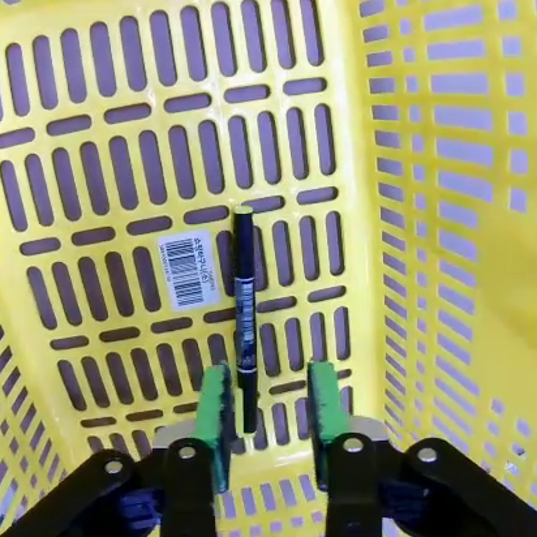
The physical length of the white label at x=185, y=252 comes to roughly 38 mm.
Between the white label at x=185, y=252 and the basket, the one closer to the camera is the basket.
To grasp the white label at x=185, y=252, the gripper must open about 24 mm.
